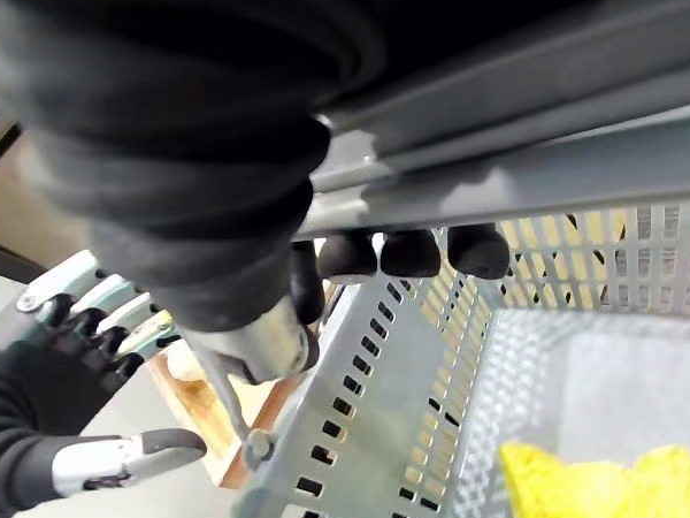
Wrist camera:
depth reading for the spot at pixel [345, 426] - 198 mm
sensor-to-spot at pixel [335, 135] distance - 82 mm
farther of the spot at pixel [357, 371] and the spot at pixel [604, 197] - The spot at pixel [357, 371]
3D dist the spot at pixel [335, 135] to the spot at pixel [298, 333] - 49 mm
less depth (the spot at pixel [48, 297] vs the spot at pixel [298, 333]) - The spot at pixel [298, 333]
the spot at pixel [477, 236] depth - 109 mm
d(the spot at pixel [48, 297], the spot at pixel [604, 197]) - 242 mm
